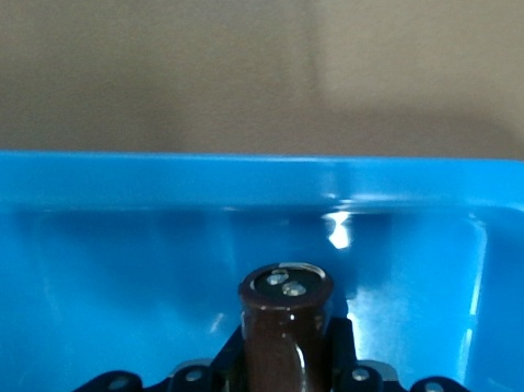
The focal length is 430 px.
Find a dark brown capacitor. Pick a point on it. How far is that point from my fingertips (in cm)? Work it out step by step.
Where the fingertips would meet: pixel (293, 360), depth ≈ 16.4 cm
Dark brown capacitor: pixel (286, 296), depth ≈ 12.6 cm
Ahead = object depth − fingertip depth = 12.6 − 16.4 = -3.8 cm
Right of the fingertips ≈ 0.0 cm
Down from the fingertips ≈ -3.4 cm
Distance = √(ahead² + right² + down²) = √((-3.8)² + 0.0² + (-3.4)²) = 5.1 cm
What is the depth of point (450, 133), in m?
0.145
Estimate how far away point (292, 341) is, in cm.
12.3
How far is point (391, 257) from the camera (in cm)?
15.3
